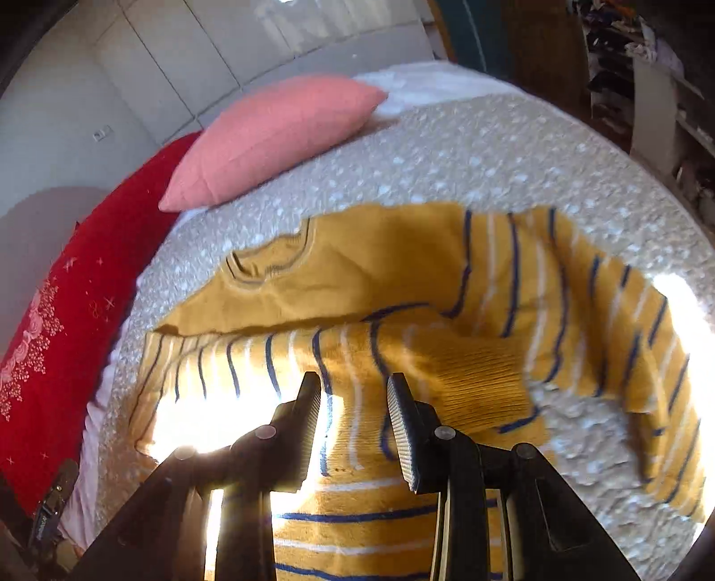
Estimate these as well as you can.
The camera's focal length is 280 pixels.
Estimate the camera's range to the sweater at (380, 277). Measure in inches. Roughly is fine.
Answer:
From where the picture was taken, the sweater at (380, 277) is about 8 inches away.
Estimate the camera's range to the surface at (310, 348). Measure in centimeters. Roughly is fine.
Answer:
The surface at (310, 348) is at a depth of 17 centimeters.
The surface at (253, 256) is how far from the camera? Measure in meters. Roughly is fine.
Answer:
The range from the camera to the surface at (253, 256) is 0.30 meters.
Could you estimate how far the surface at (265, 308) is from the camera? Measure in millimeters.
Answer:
The distance from the camera to the surface at (265, 308) is 242 millimeters.
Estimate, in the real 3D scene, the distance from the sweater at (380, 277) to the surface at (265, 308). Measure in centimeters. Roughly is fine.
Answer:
The vector from the sweater at (380, 277) to the surface at (265, 308) has a length of 11 centimeters.
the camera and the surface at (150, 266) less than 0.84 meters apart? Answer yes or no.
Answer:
yes
